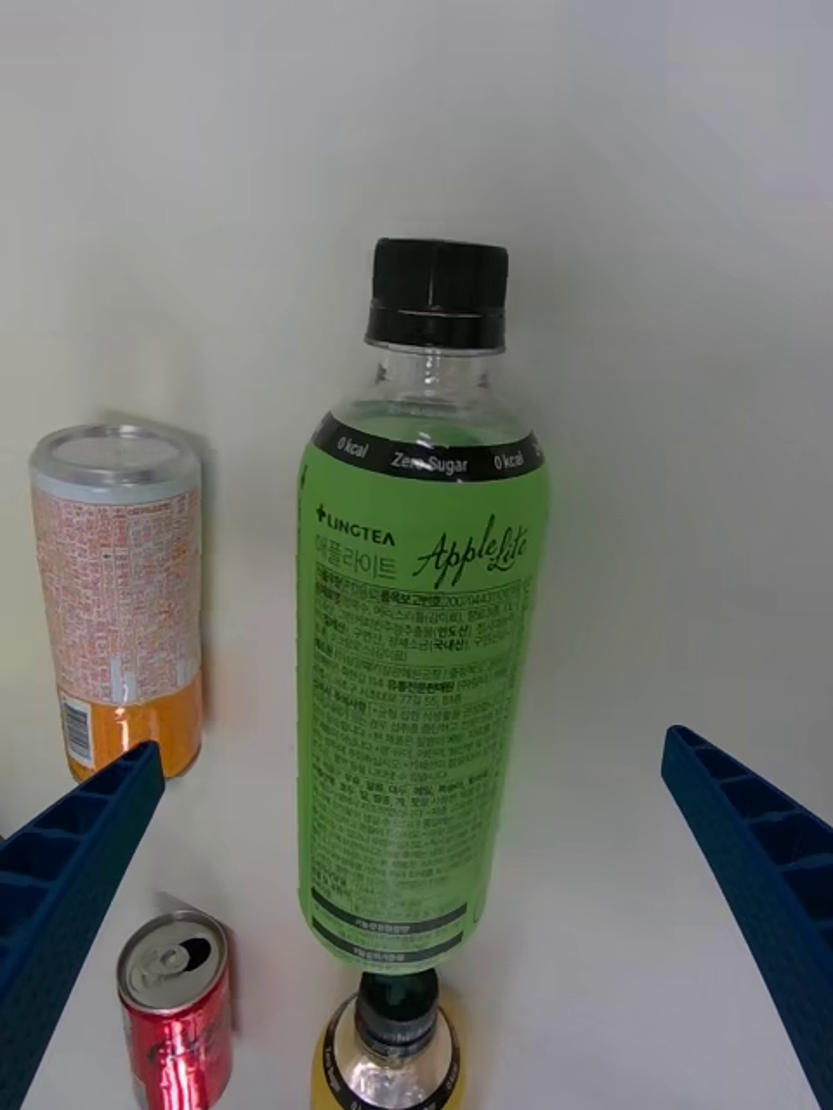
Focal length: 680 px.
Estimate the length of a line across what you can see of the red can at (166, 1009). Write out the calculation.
Physical size ≈ 5.6 cm
Opposite edges: (122, 1009), (231, 1009)
Size in the image = 231 − 122 = 109 px
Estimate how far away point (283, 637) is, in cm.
25.9
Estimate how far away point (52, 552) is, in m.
0.217
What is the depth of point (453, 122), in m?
0.169
